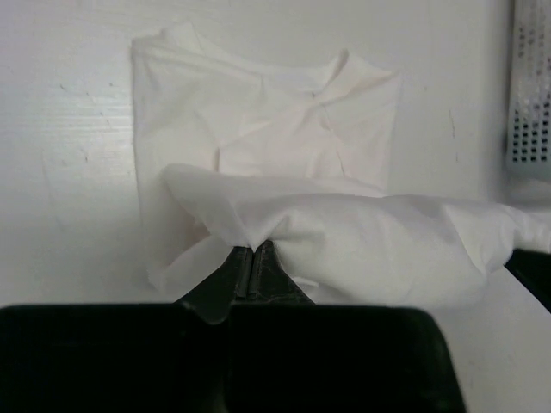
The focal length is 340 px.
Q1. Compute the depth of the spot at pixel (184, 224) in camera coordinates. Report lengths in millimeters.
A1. about 318 millimeters

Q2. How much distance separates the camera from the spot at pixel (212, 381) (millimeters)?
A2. about 54 millimeters

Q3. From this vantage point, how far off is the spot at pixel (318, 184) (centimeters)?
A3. about 35.1 centimeters

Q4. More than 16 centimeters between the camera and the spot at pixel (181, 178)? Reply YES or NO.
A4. YES

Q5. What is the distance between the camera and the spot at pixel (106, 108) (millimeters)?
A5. about 285 millimeters

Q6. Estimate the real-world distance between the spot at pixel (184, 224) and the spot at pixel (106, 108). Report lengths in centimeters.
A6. about 12.1 centimeters

